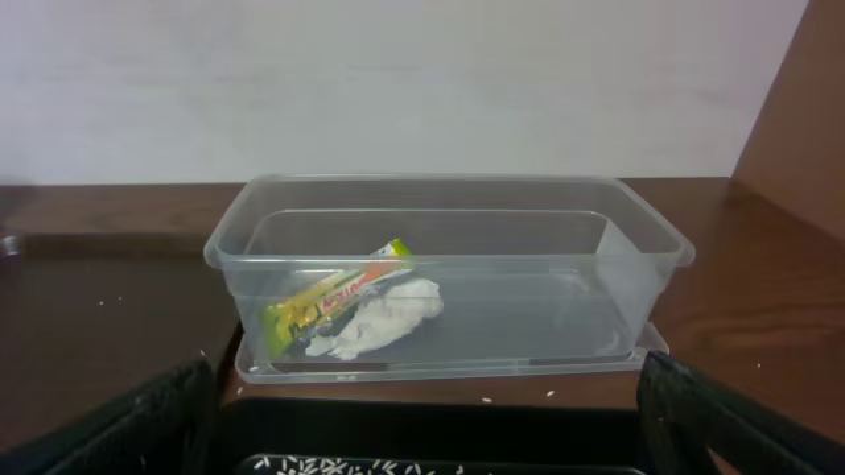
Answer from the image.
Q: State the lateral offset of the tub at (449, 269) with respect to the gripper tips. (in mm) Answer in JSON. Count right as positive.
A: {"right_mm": 18}
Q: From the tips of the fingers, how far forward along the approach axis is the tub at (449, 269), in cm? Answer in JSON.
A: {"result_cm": 16.6}
